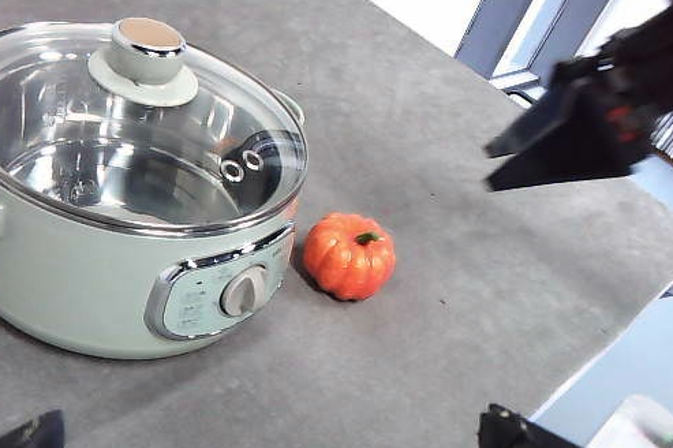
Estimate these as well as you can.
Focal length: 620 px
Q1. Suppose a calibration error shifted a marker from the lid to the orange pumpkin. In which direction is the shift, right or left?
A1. Right.

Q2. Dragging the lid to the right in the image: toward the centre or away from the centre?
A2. Toward the centre.

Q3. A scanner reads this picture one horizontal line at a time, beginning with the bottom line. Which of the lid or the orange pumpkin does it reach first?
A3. The orange pumpkin.

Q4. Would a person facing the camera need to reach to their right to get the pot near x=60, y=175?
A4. Yes.

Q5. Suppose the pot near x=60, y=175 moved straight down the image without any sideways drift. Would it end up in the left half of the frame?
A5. Yes.

